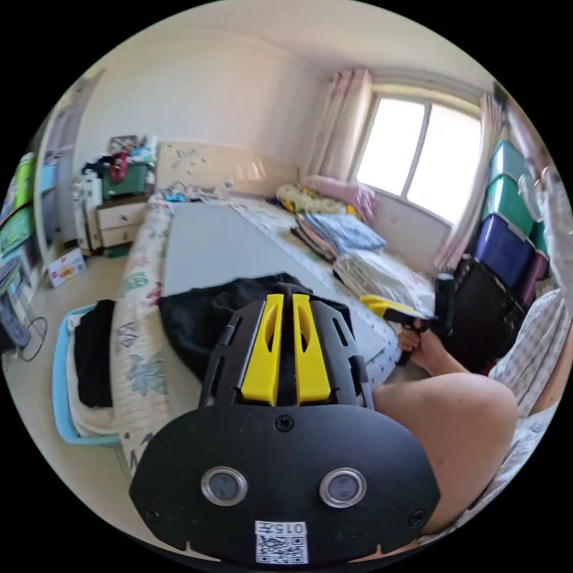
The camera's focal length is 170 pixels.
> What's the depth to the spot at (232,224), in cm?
Roughly 94.4 cm.
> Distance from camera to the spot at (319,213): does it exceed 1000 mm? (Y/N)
Y.
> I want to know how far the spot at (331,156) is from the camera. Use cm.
Roughly 190.9 cm.
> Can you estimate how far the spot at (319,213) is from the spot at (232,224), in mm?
Roughly 999 mm.
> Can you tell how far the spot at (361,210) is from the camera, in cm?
Roughly 161.0 cm.
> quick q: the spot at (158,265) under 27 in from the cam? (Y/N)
Y.
